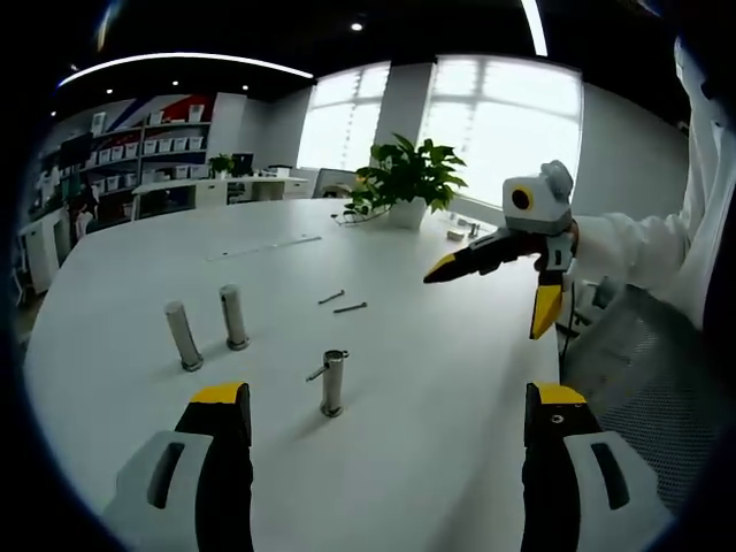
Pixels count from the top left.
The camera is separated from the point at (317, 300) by 0.329m.
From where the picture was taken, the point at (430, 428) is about 0.176m away.
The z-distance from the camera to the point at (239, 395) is 0.082m.
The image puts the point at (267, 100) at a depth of 4.150m.
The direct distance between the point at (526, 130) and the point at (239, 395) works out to 2.765m.
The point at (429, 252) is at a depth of 0.663m.
